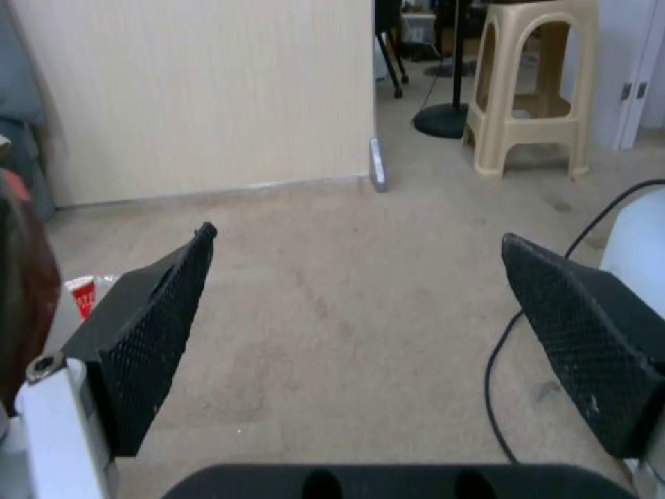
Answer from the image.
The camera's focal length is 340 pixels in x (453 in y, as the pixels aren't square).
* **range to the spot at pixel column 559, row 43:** 1250 mm
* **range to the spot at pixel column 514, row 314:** 697 mm
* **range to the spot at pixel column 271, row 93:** 1178 mm
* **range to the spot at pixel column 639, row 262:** 434 mm
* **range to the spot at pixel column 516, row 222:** 972 mm
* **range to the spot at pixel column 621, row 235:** 484 mm
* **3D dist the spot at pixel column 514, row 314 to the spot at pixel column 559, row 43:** 990 mm
